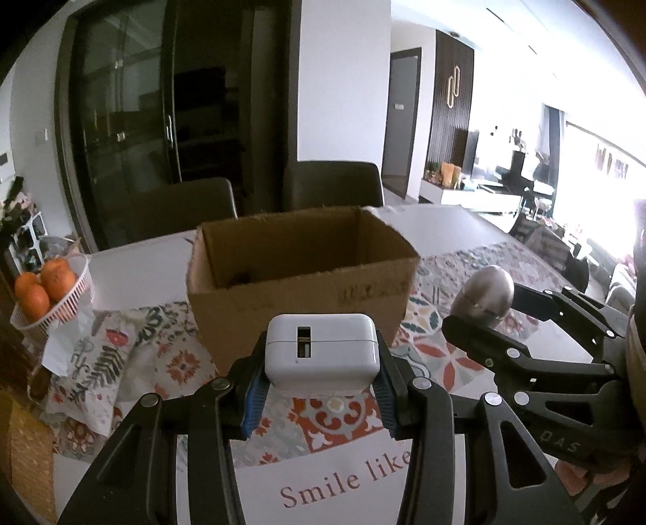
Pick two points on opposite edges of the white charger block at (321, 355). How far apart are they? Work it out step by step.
True size ≈ 4.3 cm
Edge pixels: (265, 356), (378, 355)
Size in pixels = √((378 − 265)² + (356 − 355)²) = 113 px
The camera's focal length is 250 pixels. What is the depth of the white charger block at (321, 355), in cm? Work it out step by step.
Distance from the camera = focal length × true size / size in pixels = 250 × 4.3 / 113 = 9.5 cm
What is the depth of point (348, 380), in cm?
8.9
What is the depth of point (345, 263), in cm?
40.1
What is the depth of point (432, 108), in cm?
210.2
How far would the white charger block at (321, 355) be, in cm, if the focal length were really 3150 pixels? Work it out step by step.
Distance from the camera = focal length × true size / size in pixels = 3150 × 4.3 / 113 = 119.9 cm
